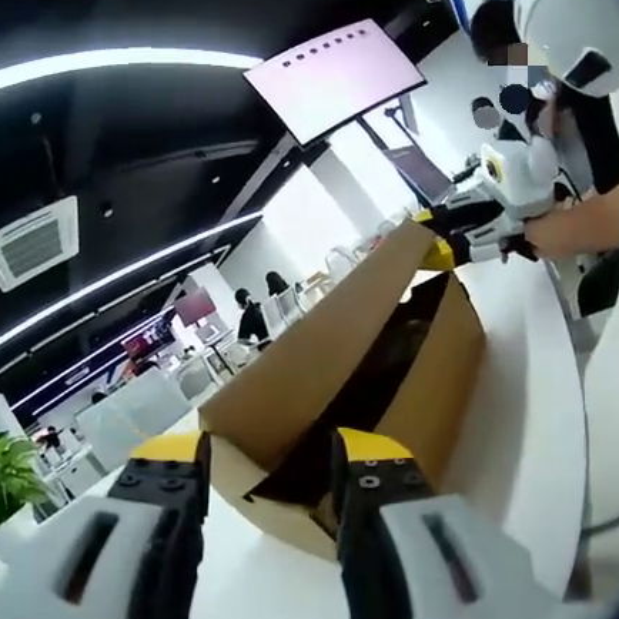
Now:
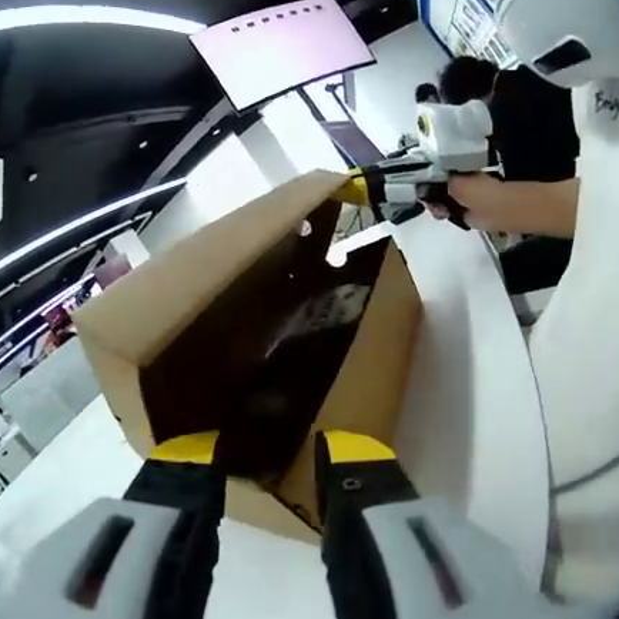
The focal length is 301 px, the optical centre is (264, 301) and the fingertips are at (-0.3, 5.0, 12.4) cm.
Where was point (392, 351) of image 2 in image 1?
[448, 384]
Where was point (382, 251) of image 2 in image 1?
[443, 285]
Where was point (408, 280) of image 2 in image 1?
[470, 311]
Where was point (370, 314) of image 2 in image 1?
[427, 344]
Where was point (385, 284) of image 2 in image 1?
[444, 315]
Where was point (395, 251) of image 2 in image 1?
[456, 284]
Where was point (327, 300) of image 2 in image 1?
[392, 335]
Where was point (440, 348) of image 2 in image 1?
[497, 379]
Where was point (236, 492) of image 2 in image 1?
[276, 512]
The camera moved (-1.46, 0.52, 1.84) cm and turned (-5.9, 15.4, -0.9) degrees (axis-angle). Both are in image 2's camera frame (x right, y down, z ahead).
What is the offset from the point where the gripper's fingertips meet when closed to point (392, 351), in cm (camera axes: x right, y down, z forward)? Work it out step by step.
Same point in image 1: (448, 384)
Lens distortion: too large to triangulate
Depth ≈ 22.3 cm
Right of the camera ≈ 10.2 cm
Down from the camera ≈ 4.0 cm
From the fingertips = (right, down, depth) - fingertips = (10.2, 4.0, 22.3) - (-0.3, 5.0, 12.4) = (10.5, -1.0, 9.9) cm
Between the fingers? no
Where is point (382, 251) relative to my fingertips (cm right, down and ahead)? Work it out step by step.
Same point in image 1: (443, 285)
Lens distortion: too large to triangulate
Depth ≈ 32.0 cm
Right of the camera ≈ 13.4 cm
Down from the camera ≈ -5.7 cm
From the fingertips = (right, down, depth) - fingertips = (13.4, -5.7, 32.0) - (-0.3, 5.0, 12.4) = (13.7, -10.7, 19.6) cm
Between the fingers? no
